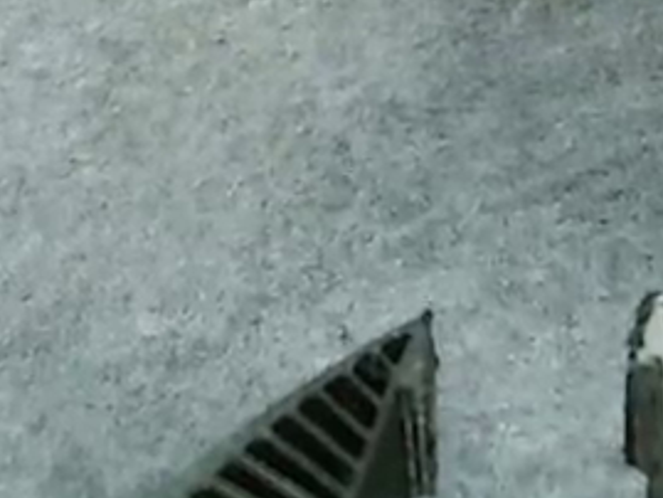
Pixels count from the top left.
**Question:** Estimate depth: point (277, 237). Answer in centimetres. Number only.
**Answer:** 22.9

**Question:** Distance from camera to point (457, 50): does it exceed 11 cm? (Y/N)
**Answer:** Y

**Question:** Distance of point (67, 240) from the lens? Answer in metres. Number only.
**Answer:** 0.253

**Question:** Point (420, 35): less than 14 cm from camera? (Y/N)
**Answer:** N

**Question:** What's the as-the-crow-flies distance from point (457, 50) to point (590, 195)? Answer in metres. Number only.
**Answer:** 0.050

